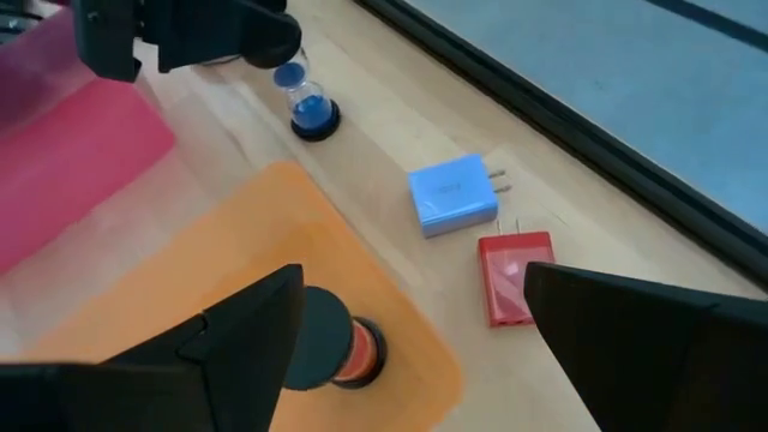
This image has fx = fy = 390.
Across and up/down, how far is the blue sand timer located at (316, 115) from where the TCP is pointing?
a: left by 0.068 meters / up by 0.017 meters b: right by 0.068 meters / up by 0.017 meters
a
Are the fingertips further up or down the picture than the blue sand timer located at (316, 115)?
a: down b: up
a
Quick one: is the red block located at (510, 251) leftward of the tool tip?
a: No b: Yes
a
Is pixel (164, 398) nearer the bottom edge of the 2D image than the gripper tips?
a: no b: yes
b
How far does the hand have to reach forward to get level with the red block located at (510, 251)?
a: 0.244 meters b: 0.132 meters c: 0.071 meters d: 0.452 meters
b
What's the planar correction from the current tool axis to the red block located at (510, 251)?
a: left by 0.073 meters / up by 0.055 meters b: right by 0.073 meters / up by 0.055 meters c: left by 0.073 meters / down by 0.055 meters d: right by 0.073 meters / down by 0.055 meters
d
